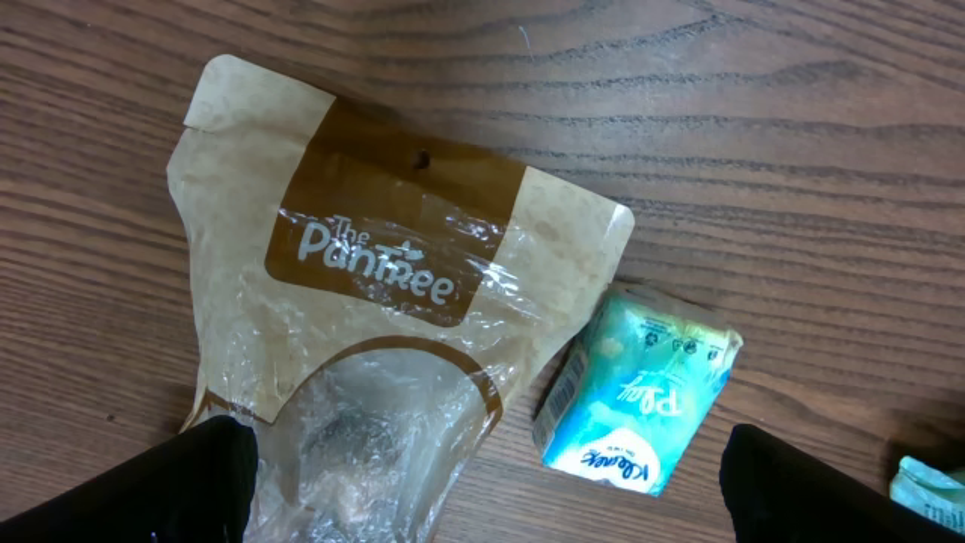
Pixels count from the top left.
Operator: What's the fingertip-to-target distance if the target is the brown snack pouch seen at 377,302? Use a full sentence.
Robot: From the fingertips, the distance to the brown snack pouch seen at 377,302 comes to 3.4 in.
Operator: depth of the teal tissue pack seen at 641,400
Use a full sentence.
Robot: In camera coordinates, the teal tissue pack seen at 641,400 has a depth of 7.0 in.
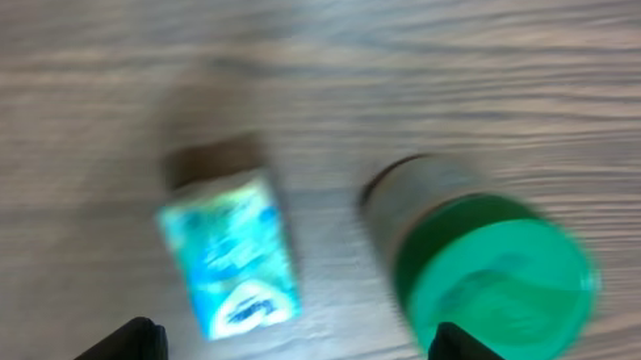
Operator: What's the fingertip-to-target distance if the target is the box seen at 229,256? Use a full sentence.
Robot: From the fingertips, the distance to the box seen at 229,256 comes to 4.0 in.
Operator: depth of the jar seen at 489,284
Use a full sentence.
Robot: In camera coordinates, the jar seen at 489,284 has a depth of 5.6 in.
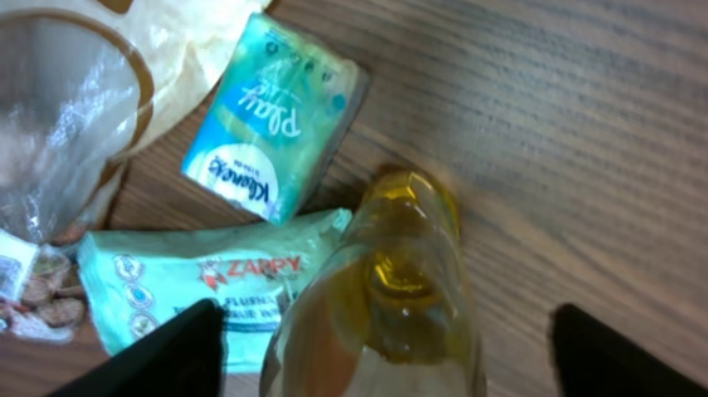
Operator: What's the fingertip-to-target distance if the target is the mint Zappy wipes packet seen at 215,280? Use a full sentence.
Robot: From the fingertips, the distance to the mint Zappy wipes packet seen at 215,280 comes to 4.5 in.
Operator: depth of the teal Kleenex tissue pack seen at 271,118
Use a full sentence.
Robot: In camera coordinates, the teal Kleenex tissue pack seen at 271,118 has a depth of 6.5 in.
